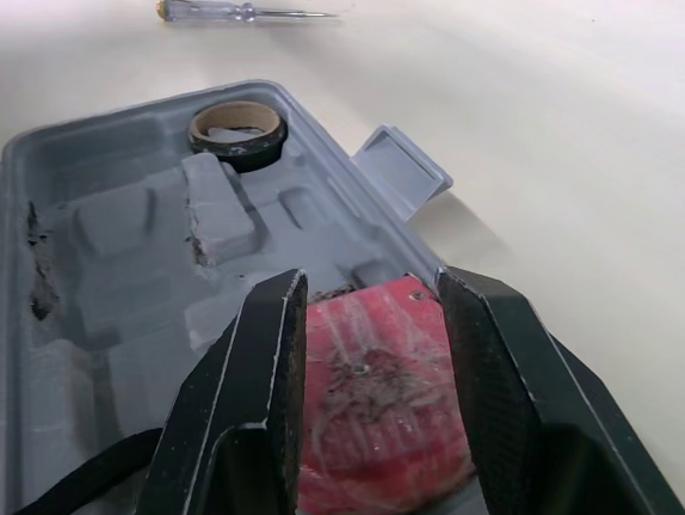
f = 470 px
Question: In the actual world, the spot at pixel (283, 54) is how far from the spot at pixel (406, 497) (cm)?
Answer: ~24.6 cm

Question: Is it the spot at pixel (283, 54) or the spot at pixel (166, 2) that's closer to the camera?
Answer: It looks like the spot at pixel (283, 54) is nearer.

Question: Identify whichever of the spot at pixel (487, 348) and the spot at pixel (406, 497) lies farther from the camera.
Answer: I think the spot at pixel (406, 497).

